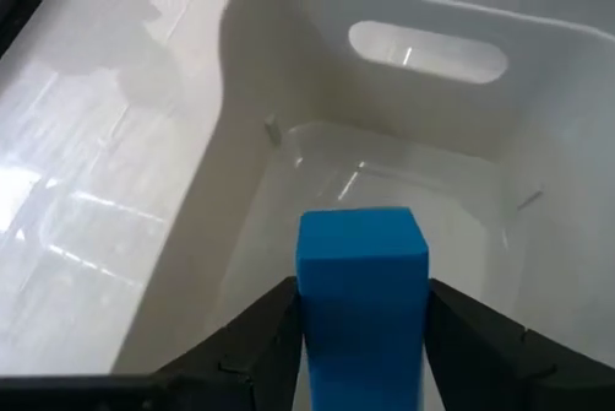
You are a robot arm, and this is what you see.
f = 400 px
Query: How far apart are the jaw tips and the blue block located at column 360, row 312, in millimetres?
Result: Around 13 mm, I'd say.
